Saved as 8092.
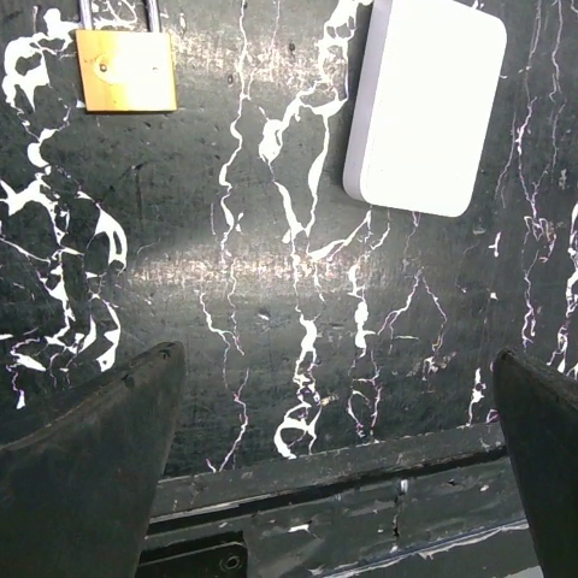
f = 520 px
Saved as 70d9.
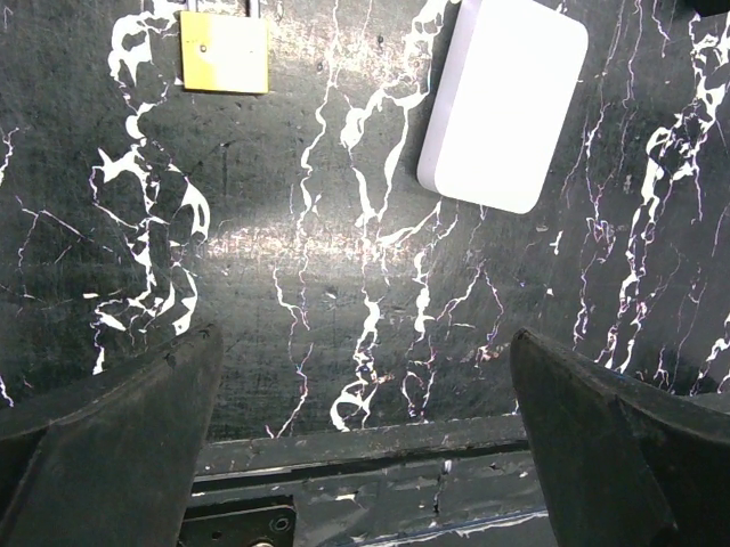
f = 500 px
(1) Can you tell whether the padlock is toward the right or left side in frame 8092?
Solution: Left.
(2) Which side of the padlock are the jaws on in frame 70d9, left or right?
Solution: Right.
